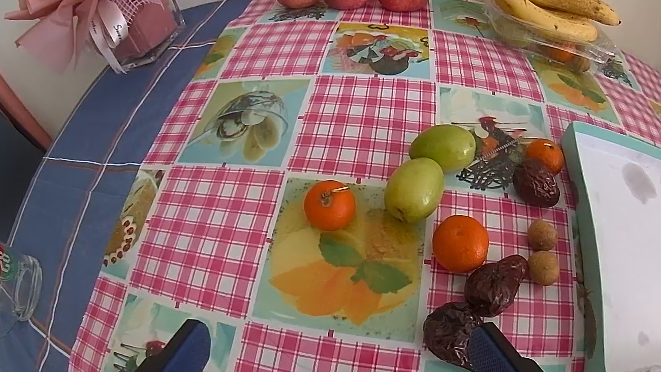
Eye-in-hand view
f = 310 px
Which horizontal direction in the frame leads the small brown fruit located at (544, 270) to the green fruit located at (414, 188)?
left
Which way does the small brown fruit located at (544, 270) have to go in the picture to reach the green fruit located at (414, 188)? Up or down?
up
Hey, can you tell me if the green fruit located at (414, 188) is wider than 20 mm? Write 1 for yes and 0 for no.
1
